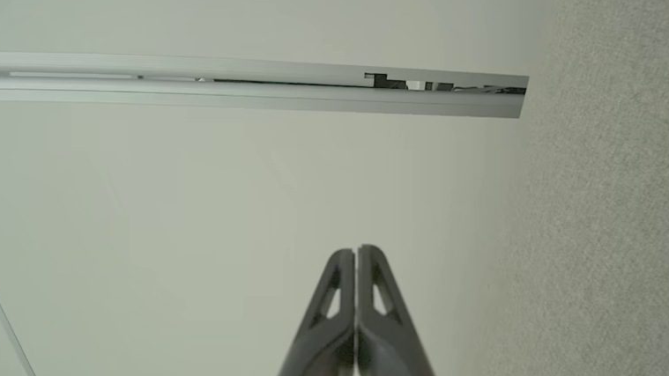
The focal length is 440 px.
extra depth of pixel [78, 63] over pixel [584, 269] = 24.7 centimeters
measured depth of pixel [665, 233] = 18.7 centimeters
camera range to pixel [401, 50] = 47.6 centimeters
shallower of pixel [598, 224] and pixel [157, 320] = pixel [598, 224]
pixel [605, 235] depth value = 23.5 centimeters
